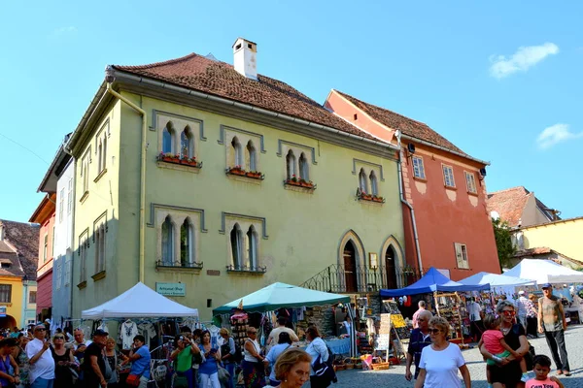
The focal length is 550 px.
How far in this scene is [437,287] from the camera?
736 inches

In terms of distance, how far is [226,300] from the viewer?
55.2ft

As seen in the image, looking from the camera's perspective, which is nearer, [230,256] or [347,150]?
[230,256]

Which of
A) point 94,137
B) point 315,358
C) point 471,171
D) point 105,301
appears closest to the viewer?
point 315,358

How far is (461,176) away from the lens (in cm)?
2695

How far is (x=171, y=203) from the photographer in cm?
1641

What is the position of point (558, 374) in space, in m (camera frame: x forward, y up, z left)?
(10.89, -3.59, -5.29)

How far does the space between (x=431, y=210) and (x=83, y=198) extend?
1449cm

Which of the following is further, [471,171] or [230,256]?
[471,171]

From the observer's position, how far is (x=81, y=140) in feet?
66.8

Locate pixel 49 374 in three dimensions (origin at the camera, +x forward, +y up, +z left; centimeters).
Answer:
(938, -309, 414)

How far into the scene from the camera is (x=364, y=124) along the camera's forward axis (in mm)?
24938

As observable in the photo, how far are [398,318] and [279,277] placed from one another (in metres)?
4.37

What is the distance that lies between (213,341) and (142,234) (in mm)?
3899

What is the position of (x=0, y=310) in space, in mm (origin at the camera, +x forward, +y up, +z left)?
(41719, -8891, 22098)

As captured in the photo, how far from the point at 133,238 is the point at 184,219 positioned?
1.68 meters

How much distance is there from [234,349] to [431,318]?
21.1 ft

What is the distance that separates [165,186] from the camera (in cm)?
1642

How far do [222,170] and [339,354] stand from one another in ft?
22.3

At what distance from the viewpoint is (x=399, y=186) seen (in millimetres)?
23562

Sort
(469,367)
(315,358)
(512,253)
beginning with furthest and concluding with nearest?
(512,253)
(469,367)
(315,358)

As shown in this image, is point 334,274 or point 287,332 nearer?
point 287,332

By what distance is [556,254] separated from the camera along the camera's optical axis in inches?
1428
